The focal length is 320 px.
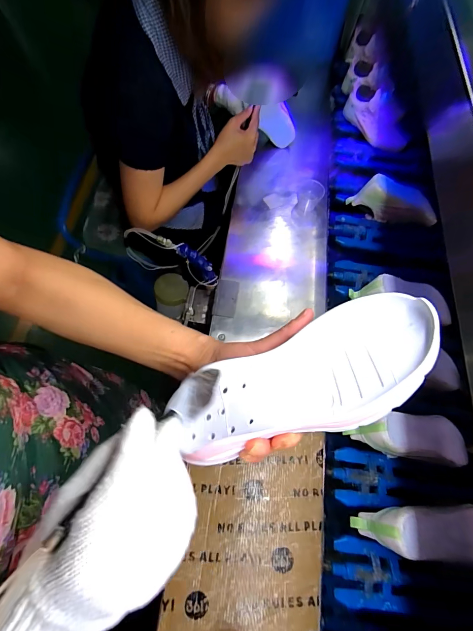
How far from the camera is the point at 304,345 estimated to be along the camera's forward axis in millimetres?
265

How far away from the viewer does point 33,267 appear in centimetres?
30.4

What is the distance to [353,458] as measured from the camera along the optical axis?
22.84 inches

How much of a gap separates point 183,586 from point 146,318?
43.0 centimetres

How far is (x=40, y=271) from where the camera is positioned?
30.3 centimetres

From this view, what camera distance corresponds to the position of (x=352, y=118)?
0.84 meters

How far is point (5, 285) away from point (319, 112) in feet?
3.50

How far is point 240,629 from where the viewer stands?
46.0 centimetres

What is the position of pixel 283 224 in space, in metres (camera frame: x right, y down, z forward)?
(0.109, -0.211, 0.742)

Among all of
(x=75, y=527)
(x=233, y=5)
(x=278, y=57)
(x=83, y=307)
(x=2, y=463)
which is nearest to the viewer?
(x=75, y=527)

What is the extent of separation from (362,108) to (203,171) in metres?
0.47

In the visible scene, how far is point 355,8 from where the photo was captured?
0.75 metres

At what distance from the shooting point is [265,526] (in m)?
0.51

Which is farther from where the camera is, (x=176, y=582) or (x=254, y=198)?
(x=254, y=198)

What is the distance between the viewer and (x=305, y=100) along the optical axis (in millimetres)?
992

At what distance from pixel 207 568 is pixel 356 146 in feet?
3.23

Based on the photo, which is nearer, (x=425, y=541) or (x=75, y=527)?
(x=75, y=527)

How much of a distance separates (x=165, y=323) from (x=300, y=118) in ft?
3.27

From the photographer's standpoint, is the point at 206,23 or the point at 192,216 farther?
the point at 192,216

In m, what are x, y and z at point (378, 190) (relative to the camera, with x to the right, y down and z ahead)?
(0.311, -0.273, 0.698)

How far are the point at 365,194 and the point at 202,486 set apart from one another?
0.68 m

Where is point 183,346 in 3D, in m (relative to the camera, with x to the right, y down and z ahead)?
(-0.053, 0.032, 0.322)

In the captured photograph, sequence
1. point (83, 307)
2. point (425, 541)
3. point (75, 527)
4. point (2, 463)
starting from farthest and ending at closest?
point (425, 541)
point (83, 307)
point (2, 463)
point (75, 527)
